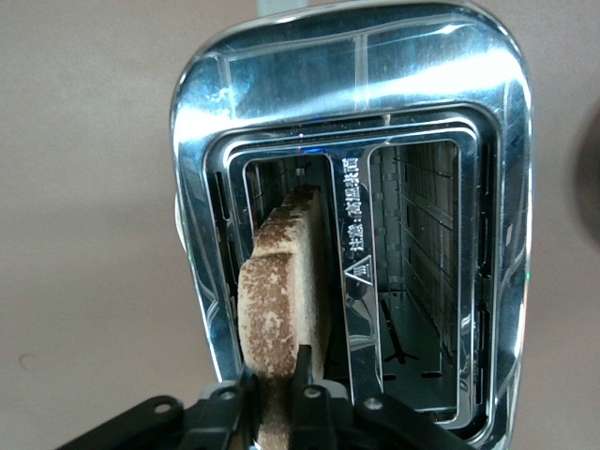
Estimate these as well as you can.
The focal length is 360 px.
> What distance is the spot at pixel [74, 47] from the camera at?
Roughly 31.4 cm.
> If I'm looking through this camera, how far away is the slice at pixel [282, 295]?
It's roughly 12.8 cm from the lens.
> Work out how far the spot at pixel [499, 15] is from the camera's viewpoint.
29.3 cm or so.
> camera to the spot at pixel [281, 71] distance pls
It's 14.1 cm away.
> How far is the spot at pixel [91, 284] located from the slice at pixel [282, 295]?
Roughly 32.7 cm in a straight line.
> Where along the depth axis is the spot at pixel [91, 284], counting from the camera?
I'd say 37.4 cm.
